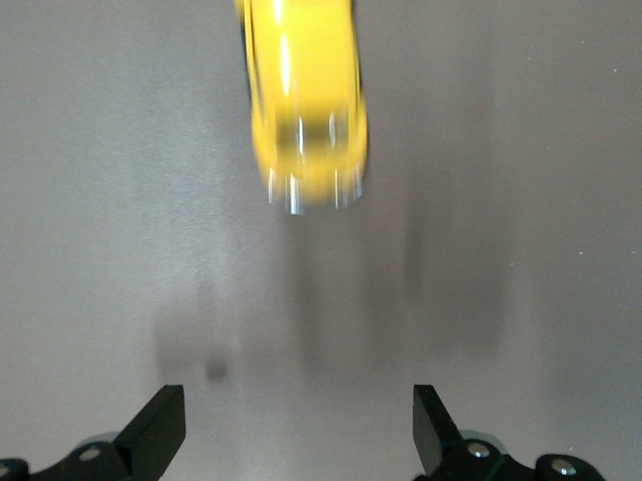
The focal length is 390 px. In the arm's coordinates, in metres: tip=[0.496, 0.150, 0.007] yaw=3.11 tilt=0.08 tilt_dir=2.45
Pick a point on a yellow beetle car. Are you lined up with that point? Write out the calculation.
Yellow beetle car: pixel (302, 54)
Going straight down, the gripper lands at: (299, 373)
Gap right in the picture ≈ 0.004 m
Gap up in the picture ≈ 0.130 m
Picture right, in the arm's axes = (cos(yaw), sin(yaw)) = (cos(3.11), sin(3.11)) = (-1.000, 0.032)
Picture up, in the arm's axes = (-sin(yaw), cos(yaw)) = (-0.032, -1.000)
Move = gap right × picture right + gap up × picture up = 0.004 × (-1.000, 0.032) + 0.130 × (-0.032, -1.000) = (-0.008, -0.130) m
Goal = tip + move = (0.496, 0.150) + (-0.008, -0.130) = (0.488, 0.020) m
Length of the move = √((-0.008)² + (-0.130)²) = 0.130 m
Lined up (within 0.02 m)? 0.130 ≥ 0.02, so no
